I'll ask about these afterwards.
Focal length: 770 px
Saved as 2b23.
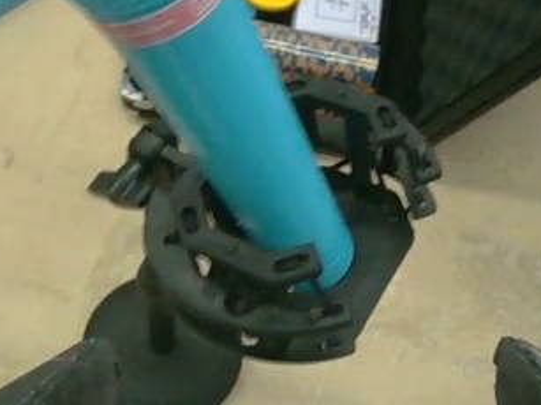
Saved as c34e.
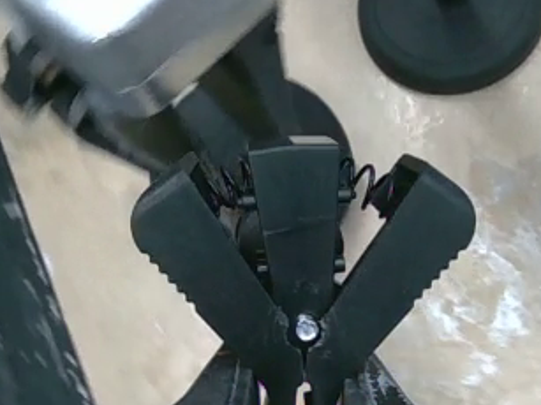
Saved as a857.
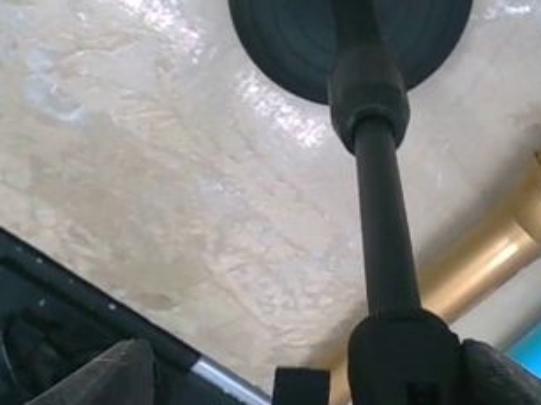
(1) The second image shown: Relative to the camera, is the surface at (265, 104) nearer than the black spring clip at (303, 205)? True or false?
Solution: False.
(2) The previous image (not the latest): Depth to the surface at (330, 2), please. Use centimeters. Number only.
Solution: 48
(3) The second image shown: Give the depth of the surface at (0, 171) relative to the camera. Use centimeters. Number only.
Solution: 52
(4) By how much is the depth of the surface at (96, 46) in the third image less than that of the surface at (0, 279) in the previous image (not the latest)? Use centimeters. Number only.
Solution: 12
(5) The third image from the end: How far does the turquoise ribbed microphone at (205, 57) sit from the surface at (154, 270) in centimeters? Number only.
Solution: 9
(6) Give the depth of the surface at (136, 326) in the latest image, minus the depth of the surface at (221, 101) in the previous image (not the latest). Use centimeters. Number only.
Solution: 21
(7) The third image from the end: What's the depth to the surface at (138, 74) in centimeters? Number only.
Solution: 20
